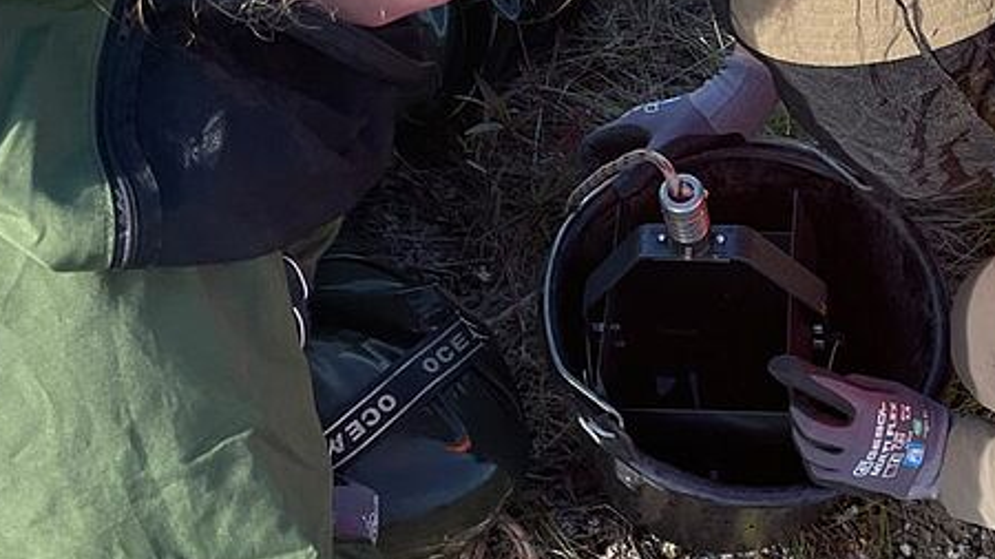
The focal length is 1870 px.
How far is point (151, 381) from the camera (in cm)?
111.0
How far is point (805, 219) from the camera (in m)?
1.606
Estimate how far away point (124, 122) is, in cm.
103.4
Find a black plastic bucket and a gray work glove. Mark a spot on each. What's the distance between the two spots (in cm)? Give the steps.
Black plastic bucket: at (728, 332), depth ≈ 161.6 cm
Gray work glove: at (690, 113), depth ≈ 160.0 cm
Difference across the image ≈ 19.2 cm
Depth difference = 161.6 - 160.0 = 1.6 cm
Total distance = √(difference across the image² + depth difference²) = √(19.2² + 1.6²) = 19.3 cm
